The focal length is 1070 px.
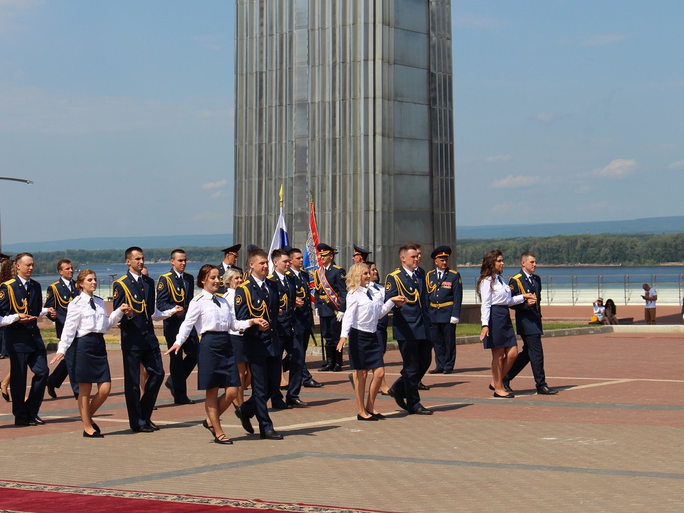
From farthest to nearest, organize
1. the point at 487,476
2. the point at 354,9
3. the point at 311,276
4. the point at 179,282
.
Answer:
the point at 354,9 > the point at 311,276 > the point at 179,282 > the point at 487,476

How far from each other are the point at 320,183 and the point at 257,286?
1657cm

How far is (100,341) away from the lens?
10.7 meters

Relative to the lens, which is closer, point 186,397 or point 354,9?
point 186,397

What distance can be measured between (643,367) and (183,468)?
32.7 feet

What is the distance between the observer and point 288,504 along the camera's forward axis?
7165 millimetres

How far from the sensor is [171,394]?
45.3 ft

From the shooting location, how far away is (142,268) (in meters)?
12.2

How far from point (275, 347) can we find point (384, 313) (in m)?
1.41

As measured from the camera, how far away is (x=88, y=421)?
34.9ft

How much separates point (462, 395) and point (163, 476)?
6.03m

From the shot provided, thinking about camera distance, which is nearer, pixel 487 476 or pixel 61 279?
pixel 487 476

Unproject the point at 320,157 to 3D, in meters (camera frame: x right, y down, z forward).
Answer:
(-0.55, -2.50, 27.09)

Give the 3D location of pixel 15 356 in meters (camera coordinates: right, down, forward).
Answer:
(-3.60, 1.10, 11.81)

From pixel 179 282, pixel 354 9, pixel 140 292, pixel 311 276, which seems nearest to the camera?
pixel 140 292

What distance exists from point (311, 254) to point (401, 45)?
29.0 ft

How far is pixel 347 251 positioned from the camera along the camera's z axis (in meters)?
26.8

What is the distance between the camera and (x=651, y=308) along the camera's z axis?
31.9m

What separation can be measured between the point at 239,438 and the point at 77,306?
2.10 metres

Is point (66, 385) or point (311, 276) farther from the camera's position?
point (311, 276)

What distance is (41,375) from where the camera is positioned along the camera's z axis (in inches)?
458

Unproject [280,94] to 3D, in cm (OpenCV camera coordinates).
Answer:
(-158, -416, 2758)

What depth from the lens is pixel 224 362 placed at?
10.1 m
